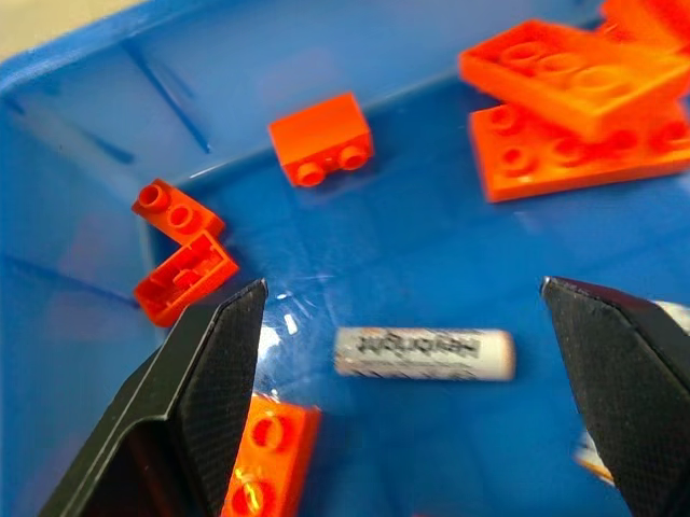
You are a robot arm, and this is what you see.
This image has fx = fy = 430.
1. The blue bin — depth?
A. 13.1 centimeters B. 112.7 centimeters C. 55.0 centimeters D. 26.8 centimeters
A
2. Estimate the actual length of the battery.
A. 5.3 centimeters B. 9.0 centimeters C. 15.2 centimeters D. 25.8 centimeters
A
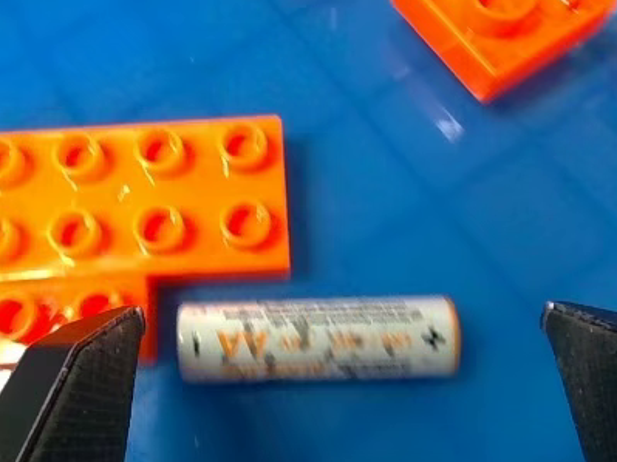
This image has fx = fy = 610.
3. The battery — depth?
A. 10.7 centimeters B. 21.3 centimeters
A
